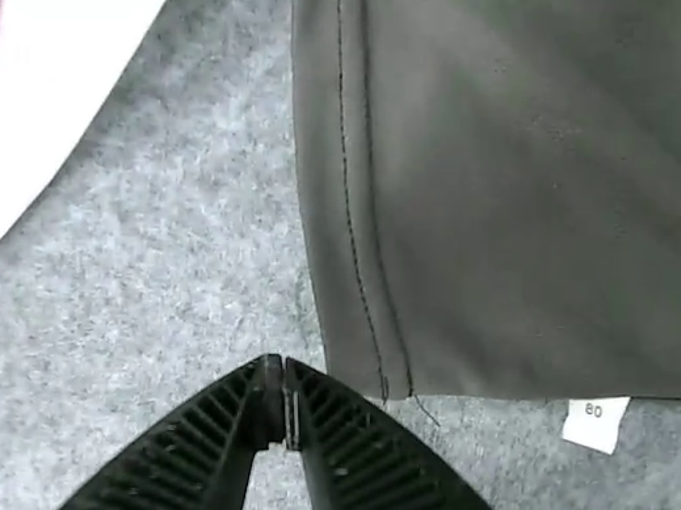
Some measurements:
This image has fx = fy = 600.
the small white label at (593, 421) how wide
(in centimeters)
Roughly 1.5 centimeters
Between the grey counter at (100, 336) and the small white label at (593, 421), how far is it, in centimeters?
Roughly 13.8 centimeters
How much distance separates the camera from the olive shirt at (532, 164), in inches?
Roughly 6.0 inches
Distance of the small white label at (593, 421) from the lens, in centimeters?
Roughly 16.6 centimeters
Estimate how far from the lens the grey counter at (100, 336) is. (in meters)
Roughly 0.164 meters
